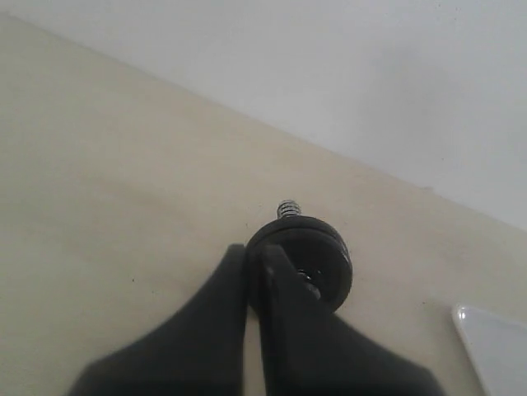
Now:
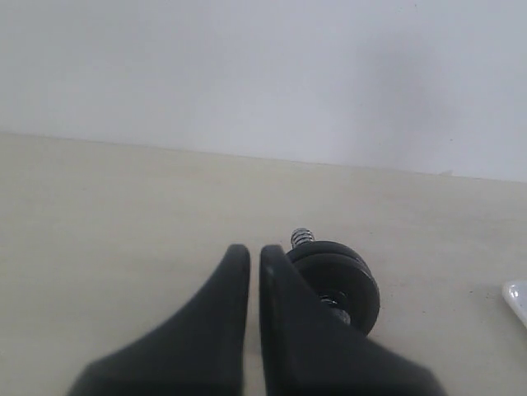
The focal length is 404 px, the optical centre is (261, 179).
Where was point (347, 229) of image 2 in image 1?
[326, 213]
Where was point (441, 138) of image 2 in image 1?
[435, 154]
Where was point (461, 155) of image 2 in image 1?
[446, 176]
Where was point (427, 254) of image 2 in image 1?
[393, 257]
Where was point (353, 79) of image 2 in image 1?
[374, 71]
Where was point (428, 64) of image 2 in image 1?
[448, 80]
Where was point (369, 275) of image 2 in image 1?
[348, 260]
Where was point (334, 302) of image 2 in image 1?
[309, 277]
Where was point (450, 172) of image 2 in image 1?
[431, 188]
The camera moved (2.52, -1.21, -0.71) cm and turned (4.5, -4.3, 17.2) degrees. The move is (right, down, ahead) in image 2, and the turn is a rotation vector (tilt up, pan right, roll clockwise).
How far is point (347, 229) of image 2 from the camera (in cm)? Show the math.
Match in image 1: (326, 213)
Lens distortion: small
Without the rotation = (326, 213) rotated by (-4.5, 4.3, -17.2) degrees = (370, 220)
Disparity in x = 370 - 347 = 23 px
Pixels from centre = 370 - 261 = 109 px
Depth = (focal length · move right - pixels from centre · move ahead) / disparity = (404 · 2.52 - 109 · (-0.71)) / 23 = (1018.08 - (-77.39)) / 23 = 1095.47 / 23 = 47.6 cm
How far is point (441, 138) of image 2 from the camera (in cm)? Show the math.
Match in image 1: (435, 154)
Lens distortion: small
Without the rotation = (435, 154) rotated by (-4.5, 4.3, -17.2) degrees = (459, 129)
Disparity in x = 459 - 441 = 18 px
Pixels from centre = 459 - 261 = 198 px
Depth = (focal length · move right - pixels from centre · move ahead) / disparity = (404 · 2.52 - 198 · (-0.71)) / 18 = (1018.08 - (-140.58)) / 18 = 1158.66 / 18 = 64.4 cm
